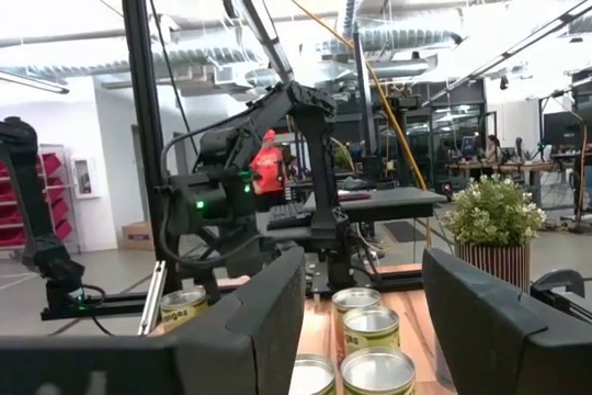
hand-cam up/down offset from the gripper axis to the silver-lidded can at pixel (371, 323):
22.6 cm down
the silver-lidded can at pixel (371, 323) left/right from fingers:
3.0 cm right
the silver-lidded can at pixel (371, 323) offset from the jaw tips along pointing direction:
24.4 cm
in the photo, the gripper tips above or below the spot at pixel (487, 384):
above
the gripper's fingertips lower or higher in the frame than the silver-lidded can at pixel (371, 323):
higher
